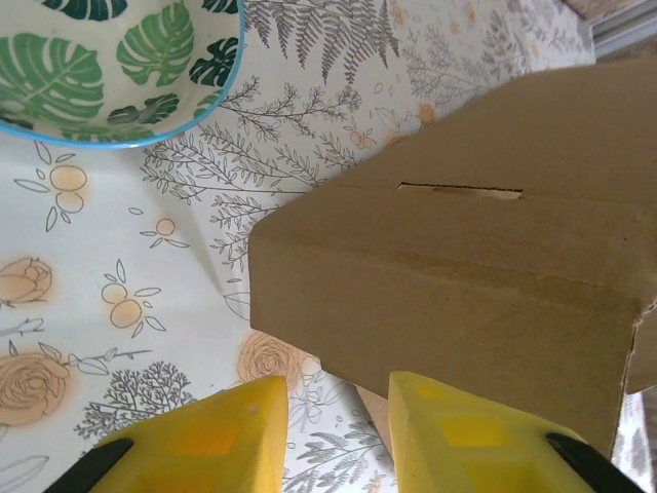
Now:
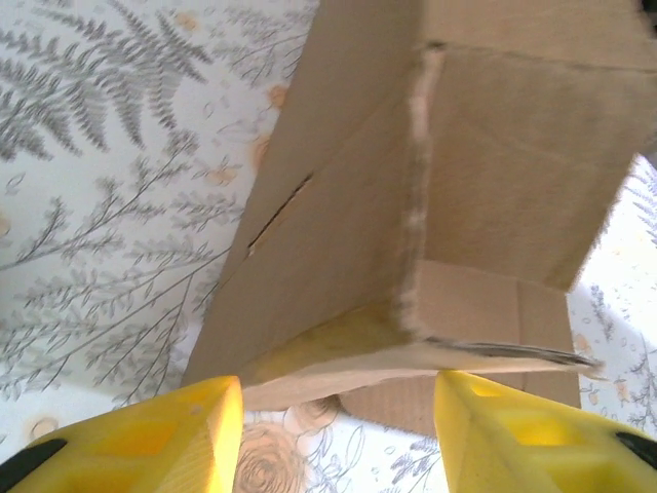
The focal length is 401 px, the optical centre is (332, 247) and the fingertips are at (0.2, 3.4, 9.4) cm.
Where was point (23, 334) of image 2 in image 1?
[188, 152]
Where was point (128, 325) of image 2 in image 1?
[251, 197]
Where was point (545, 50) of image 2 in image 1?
out of view
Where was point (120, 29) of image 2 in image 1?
out of view
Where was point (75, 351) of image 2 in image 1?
[211, 189]
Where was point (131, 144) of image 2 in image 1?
[320, 75]
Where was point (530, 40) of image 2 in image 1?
out of view
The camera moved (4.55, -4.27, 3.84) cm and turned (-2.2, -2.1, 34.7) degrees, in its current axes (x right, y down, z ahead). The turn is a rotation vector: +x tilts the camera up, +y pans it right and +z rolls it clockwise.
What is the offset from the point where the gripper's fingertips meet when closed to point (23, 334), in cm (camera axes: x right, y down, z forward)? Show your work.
In image 1: (188, 152)
Lens distortion: small
With the camera's turn undone = (188, 152) rotated by (2.2, 2.1, -34.7) degrees = (170, 232)
Disparity in x = 170 − 23 = 147 px
Pixels from centre = 170 − 332 = -162 px
Depth = (focal length × move right − pixels from centre × move ahead) / disparity = (401 × 4.55 − (-162) × 3.84) / 147 = (1824.55 − (-622.08)) / 147 = 2446.63 / 147 = 16.6 cm
Right of the camera ≈ -13.0 cm
Down from the camera ≈ 3.7 cm
From the fingertips = (right, down, depth) − fingertips = (-13.0, 3.7, 16.6) − (0.2, 3.4, 9.4) = (-13.2, 0.3, 7.2) cm
Between the fingers? no
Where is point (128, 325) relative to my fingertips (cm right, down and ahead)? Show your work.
In image 1: (251, 197)
Lens distortion: small
With the camera's turn undone = (251, 197) rotated by (2.2, 2.1, -34.7) degrees = (247, 233)
Disparity in x = 247 − 128 = 119 px
Pixels from centre = 247 − 332 = -85 px
Depth = (focal length × move right − pixels from centre × move ahead) / disparity = (401 × 4.55 − (-85) × 3.84) / 119 = (1824.55 − (-326.4)) / 119 = 2150.95 / 119 = 18.1 cm
Right of the camera = (x − centre x) × depth / focal length = (128 − 332) × 18.1 / 401 = -9.2 cm
Down from the camera = (y − centre y) × depth / focal length = (325 − 247) × 18.1 / 401 = 3.5 cm
From the fingertips = (right, down, depth) − fingertips = (-9.2, 3.5, 18.1) − (0.2, 3.4, 9.4) = (-9.4, 0.1, 8.7) cm
Between the fingers? no
